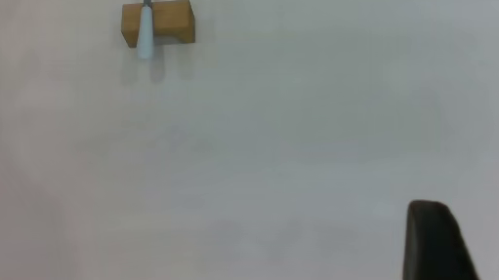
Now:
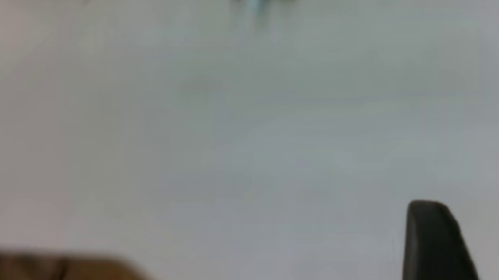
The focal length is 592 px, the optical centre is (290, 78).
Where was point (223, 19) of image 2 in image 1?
[118, 71]
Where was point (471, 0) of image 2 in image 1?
[361, 37]
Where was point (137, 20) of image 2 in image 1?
[25, 79]
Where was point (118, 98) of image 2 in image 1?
[6, 162]
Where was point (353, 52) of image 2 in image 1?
[253, 94]
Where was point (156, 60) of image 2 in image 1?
[47, 119]
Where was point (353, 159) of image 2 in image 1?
[258, 202]
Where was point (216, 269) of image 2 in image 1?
out of view
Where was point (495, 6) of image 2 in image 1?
[384, 41]
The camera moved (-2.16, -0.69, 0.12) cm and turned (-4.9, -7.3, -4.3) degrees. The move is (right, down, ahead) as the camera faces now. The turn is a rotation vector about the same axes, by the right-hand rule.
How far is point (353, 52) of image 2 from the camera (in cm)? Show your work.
Same point in image 1: (253, 94)
Lens distortion: small
Corrected for the turn = (253, 94) rotated by (4.9, 7.3, 4.3) degrees = (329, 43)
Disparity in x = 329 - 353 = -24 px
Pixels from centre = 329 - 290 = 39 px
Depth = (focal length * move right - pixels from centre * move ahead) / disparity = (592 * (-2.16) - 39 * 0.12) / (-24) = (-1278.72 - 4.68) / (-24) = -1283.4 / (-24) = 53.5 cm
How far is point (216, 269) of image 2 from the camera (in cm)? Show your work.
Same point in image 1: out of view, so can't triangulate
Estimated depth: about 47.0 cm
